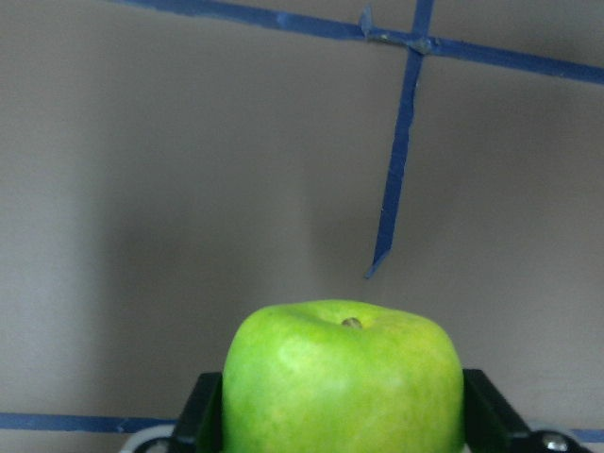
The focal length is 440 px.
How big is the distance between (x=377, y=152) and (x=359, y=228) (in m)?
0.046

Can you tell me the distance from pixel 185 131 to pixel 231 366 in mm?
138

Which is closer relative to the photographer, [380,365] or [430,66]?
[380,365]

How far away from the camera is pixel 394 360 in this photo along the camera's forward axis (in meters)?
0.136

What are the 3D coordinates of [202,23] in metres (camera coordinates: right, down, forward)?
(-0.054, -0.108, 0.230)

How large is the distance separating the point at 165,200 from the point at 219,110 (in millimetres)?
57

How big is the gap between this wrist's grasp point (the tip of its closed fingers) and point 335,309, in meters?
0.029

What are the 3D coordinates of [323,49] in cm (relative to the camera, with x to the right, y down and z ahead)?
(1.0, -9.8, 24.0)

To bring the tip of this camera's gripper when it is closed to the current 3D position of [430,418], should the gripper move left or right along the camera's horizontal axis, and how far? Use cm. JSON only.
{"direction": "right", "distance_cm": 2.6}

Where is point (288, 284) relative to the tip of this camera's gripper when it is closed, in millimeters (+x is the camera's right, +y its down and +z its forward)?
(-22, -25, 96)

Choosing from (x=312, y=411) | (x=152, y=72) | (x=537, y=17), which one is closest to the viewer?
(x=312, y=411)

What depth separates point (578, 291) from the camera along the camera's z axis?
284 mm

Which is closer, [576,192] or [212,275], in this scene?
[212,275]

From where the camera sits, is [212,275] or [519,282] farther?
[519,282]

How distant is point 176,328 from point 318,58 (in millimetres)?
172

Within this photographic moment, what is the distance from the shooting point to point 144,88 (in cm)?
23.0

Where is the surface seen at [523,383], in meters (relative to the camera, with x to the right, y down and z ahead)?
(0.144, 0.102, 0.288)

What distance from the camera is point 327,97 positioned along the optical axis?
9.60 inches

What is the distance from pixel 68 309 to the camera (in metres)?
0.241

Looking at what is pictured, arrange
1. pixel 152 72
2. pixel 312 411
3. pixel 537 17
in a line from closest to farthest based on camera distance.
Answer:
pixel 312 411 → pixel 152 72 → pixel 537 17

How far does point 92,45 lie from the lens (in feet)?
0.735

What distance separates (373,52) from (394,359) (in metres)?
0.176

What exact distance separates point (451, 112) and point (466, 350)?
0.485 ft

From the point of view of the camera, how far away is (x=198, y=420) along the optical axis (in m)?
0.121

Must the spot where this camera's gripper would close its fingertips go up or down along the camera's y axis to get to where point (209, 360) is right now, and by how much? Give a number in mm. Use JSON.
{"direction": "down", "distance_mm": 20}

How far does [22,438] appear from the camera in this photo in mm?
248

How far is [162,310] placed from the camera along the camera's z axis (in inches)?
9.77
